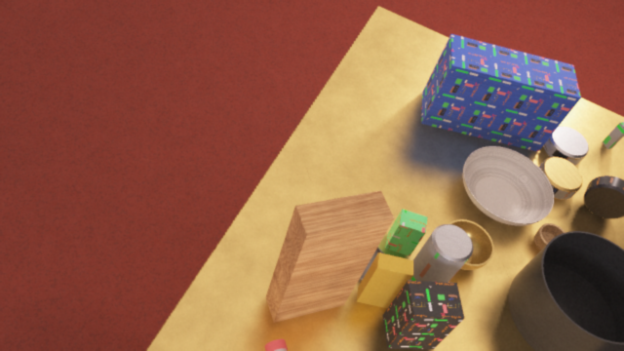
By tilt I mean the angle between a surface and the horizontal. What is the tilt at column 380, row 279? around 90°
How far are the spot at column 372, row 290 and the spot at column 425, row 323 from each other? around 103 mm
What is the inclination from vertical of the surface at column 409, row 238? around 0°
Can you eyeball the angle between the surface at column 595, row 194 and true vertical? around 0°
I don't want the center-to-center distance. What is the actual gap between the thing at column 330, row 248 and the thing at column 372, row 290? around 22 mm
